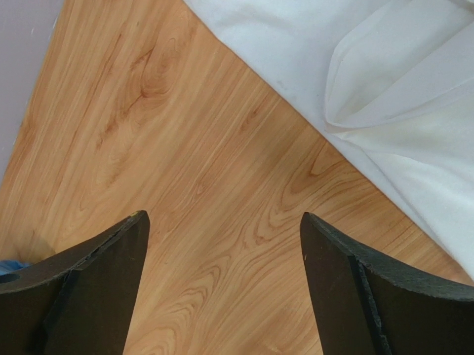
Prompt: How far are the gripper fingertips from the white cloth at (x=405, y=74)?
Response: 5.4in

